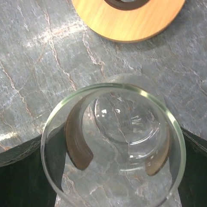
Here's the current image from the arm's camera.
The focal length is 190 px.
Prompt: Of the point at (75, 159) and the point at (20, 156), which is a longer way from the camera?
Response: The point at (75, 159)

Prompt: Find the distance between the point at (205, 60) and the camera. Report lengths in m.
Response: 0.197 m

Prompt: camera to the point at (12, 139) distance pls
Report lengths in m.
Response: 0.254 m

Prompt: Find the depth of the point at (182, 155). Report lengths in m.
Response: 0.105 m

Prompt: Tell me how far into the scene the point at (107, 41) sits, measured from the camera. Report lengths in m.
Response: 0.215 m

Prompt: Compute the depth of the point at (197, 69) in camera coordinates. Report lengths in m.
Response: 0.200 m

